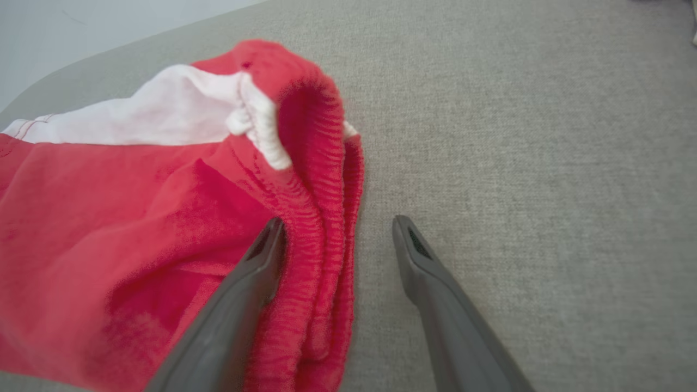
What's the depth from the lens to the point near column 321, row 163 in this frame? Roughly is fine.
10 centimetres
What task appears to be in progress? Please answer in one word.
Folding
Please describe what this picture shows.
A gripper with two dark fingers is positioned at the ribbed edge of a folded red and white fabric item lying on a grey surface.
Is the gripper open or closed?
The gripper is open.
